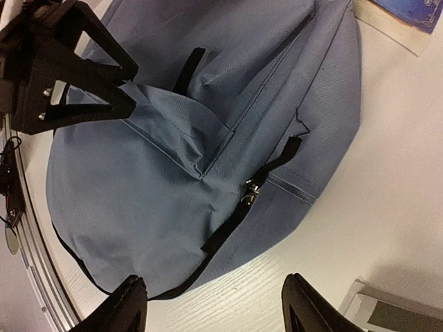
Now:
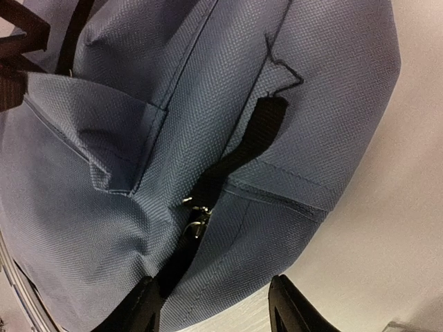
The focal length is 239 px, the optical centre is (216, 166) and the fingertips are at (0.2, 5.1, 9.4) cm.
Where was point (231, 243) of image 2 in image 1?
[263, 212]
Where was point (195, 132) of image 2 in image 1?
[254, 146]
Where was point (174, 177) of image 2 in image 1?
[240, 168]
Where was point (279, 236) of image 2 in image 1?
[289, 211]
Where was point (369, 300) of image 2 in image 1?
[341, 261]
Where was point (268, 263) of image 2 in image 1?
[281, 228]
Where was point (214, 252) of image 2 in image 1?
[253, 217]
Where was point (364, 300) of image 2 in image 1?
[337, 262]
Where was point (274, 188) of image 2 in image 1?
[290, 182]
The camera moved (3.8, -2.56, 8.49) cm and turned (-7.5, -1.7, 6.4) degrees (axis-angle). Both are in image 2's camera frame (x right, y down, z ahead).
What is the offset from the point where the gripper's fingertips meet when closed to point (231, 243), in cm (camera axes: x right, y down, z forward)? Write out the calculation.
In image 1: (263, 212)
Lens distortion: small
Without the rotation = (263, 212) rotated by (7.5, 1.7, -6.4) degrees = (273, 175)
Disparity in y = 175 − 243 = -68 px
Pixels from centre = 175 − 166 = 9 px
Depth = (focal length × move down − pixels from centre × move ahead) / disparity = (239 × (-2.56) − 9 × 8.49) / (-68) = (-611.84 − 76.41) / (-68) = -688.25 / (-68) = 10.1 cm
Right of the camera ≈ 0.7 cm
Down from the camera ≈ 3.4 cm
Offset = (right, down, depth) − fingertips = (0.7, 3.4, 10.1) − (0.2, 5.1, 9.4) = (0.5, -1.7, 0.7) cm
Between the fingers? maybe
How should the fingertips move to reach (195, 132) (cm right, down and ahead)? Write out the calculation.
In image 1: (254, 146)
Lens distortion: small
Without the rotation = (254, 146) rotated by (7.5, 1.7, -6.4) degrees = (258, 109)
Disparity in x = 258 − 195 = 63 px
Pixels from centre = 258 − 216 = 42 px
Depth = (focal length × move right − pixels from centre × move ahead) / disparity = (239 × 3.8 − 42 × 8.49) / 63 = (908.2 − 356.58) / 63 = 551.62 / 63 = 8.8 cm
Right of the camera = (x − centre x) × depth / focal length = (195 − 216) × 8.8 / 239 = -0.8 cm
Down from the camera = (y − centre y) × depth / focal length = (132 − 166) × 8.8 / 239 = -1.3 cm
Offset = (right, down, depth) − fingertips = (-0.8, -1.3, 8.8) − (0.2, 5.1, 9.4) = (-1.0, -6.4, -0.6) cm
Between the fingers? no
